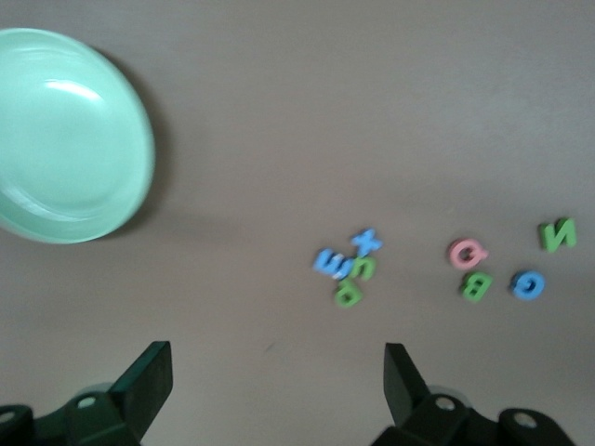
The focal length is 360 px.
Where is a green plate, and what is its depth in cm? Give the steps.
Position in the image: (77, 153)
Edges: (77, 41), (77, 242)
Size in pixels = 242 - 41 = 201 px
Real size ~ 19.0 cm
Distance from the camera = focal length * real size / size in pixels = 360 * 19.0 / 201 = 34.0 cm
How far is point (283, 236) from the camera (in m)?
0.389
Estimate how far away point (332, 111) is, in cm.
35.1
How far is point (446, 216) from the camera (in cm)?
38.0
